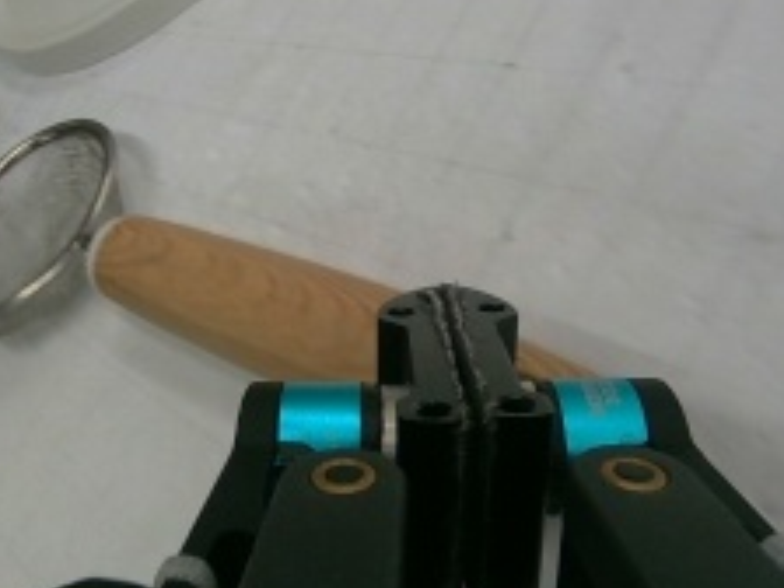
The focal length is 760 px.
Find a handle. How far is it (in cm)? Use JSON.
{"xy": [229, 288], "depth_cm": 14.3}
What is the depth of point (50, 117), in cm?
26.5
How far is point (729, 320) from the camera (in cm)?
10.8
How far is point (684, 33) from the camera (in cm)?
13.4
